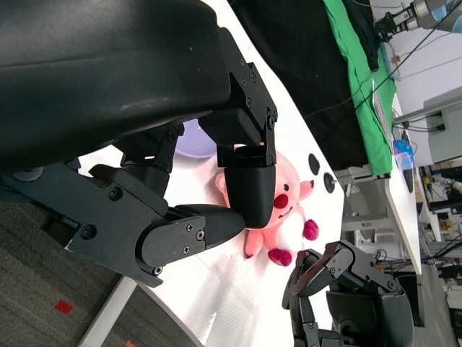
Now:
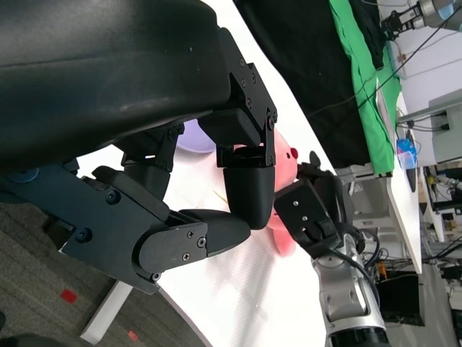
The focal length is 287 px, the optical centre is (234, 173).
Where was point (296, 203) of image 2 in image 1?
moved
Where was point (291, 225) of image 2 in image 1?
moved
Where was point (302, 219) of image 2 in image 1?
moved
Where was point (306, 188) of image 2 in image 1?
moved
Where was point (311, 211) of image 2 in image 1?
moved
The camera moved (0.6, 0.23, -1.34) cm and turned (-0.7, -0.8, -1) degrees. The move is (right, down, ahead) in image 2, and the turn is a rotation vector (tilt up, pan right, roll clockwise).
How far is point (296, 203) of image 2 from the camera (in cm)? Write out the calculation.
Same point in image 1: it moved, so can't triangulate
Depth by eye ≈ 31.4 cm
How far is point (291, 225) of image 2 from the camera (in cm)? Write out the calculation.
Same point in image 1: it moved, so can't triangulate
Depth by eye ≈ 32.2 cm
